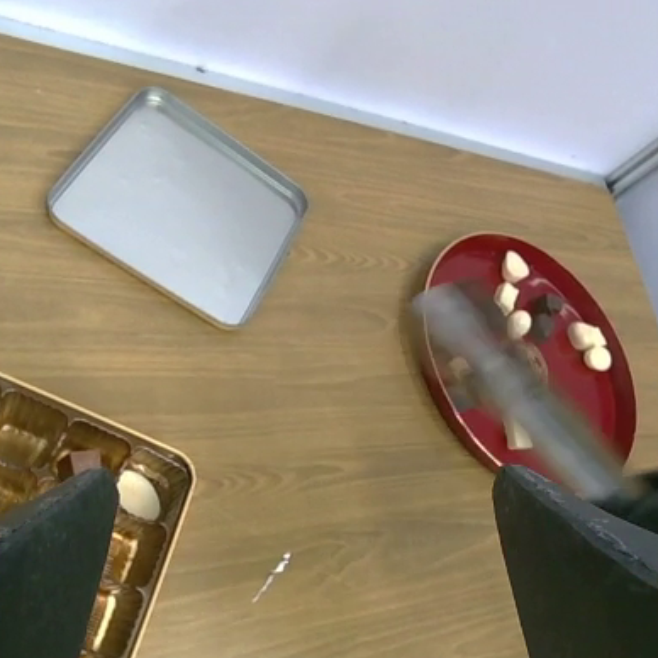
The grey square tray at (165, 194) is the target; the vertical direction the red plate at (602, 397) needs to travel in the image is up.
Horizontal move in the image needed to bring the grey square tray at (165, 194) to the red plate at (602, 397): right.
